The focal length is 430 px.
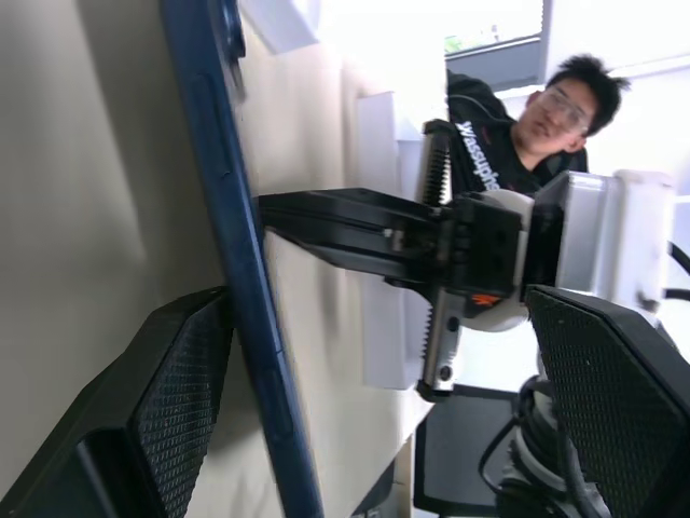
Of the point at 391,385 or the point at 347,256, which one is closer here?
the point at 347,256

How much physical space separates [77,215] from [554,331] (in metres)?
0.10

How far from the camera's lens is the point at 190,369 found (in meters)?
0.07

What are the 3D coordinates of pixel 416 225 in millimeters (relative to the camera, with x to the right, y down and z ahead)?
(27, -14, 156)

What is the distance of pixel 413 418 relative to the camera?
362 mm

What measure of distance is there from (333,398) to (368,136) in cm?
15.2

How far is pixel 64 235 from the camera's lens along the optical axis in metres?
0.09

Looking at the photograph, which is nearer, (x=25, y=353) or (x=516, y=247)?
(x=25, y=353)

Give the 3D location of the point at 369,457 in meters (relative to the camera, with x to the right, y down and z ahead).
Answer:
(0.016, 0.119, 0.258)

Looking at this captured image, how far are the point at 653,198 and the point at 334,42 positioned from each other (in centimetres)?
17.0

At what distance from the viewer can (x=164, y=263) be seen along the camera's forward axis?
0.11 m

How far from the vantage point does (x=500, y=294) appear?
0.503ft

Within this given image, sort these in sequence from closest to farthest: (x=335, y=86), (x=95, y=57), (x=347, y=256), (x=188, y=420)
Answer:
(x=188, y=420) < (x=95, y=57) < (x=347, y=256) < (x=335, y=86)

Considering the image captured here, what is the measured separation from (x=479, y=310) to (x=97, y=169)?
13.5 centimetres

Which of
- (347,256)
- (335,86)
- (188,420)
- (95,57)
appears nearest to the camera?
(188,420)

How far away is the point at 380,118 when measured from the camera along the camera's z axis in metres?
0.25

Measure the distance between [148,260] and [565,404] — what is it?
0.10m

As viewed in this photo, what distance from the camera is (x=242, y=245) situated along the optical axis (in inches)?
3.35

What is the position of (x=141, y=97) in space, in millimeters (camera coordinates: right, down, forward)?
(-49, -40, 102)

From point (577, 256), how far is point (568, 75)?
3.610ft

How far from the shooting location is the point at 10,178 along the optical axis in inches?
3.00

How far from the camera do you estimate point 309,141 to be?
0.19m

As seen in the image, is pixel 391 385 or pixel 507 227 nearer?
pixel 507 227
